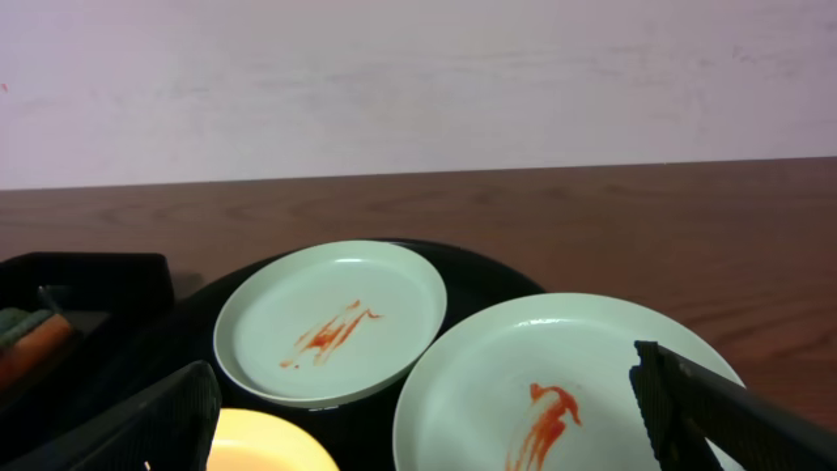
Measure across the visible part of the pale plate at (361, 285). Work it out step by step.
True size ≈ 18.3 cm
Opposite edges: (216, 357), (445, 291)
Size in pixels = sqrt((445 - 216)^2 + (357 - 291)^2) = 238 px
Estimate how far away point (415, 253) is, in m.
0.438
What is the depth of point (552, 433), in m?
0.239
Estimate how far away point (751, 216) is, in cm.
47.3
